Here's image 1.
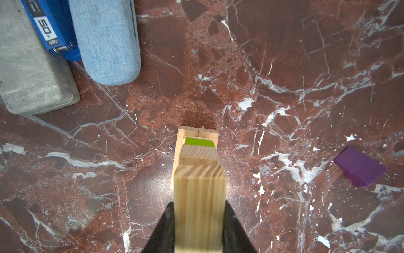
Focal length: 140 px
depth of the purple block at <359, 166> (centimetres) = 18.9
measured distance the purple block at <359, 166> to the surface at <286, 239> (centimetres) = 14.4
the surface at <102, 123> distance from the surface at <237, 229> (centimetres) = 20.8
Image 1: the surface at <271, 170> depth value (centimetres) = 20.9
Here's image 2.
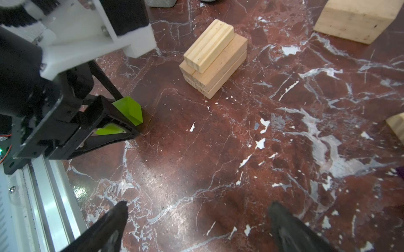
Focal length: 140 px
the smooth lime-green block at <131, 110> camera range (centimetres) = 19.1
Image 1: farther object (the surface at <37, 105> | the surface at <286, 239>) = surface at <286, 239>
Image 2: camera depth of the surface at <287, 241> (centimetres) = 7.9
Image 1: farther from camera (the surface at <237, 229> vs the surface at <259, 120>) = surface at <259, 120>
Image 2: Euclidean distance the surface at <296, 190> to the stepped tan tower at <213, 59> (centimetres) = 15.8
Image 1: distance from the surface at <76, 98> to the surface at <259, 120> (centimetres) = 24.6
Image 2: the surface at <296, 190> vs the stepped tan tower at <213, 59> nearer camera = surface at <296, 190>
